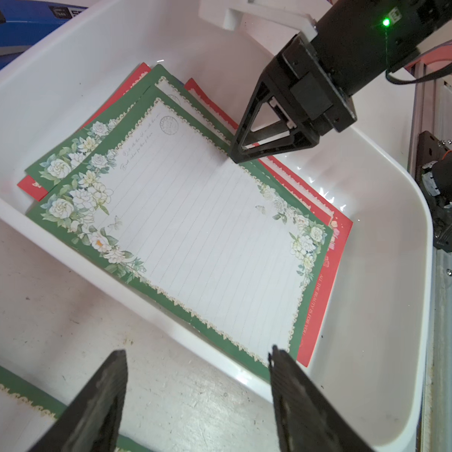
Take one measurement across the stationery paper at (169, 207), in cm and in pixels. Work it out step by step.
Actual size: about 25.1 cm
Edges: (92, 152), (307, 307)
Size in pixels = sqrt((307 - 92)^2 + (307 - 152)^2) = 265 px
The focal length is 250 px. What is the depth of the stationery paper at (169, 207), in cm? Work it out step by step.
Distance = focal length * actual size / size in pixels = 250 * 25.1 / 265 = 23.7 cm
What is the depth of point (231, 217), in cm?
25.8
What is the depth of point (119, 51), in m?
0.235
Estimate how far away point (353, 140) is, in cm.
26.2
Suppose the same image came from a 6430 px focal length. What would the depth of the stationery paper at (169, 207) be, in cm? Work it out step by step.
Distance = focal length * actual size / size in pixels = 6430 * 25.1 / 265 = 609.0 cm
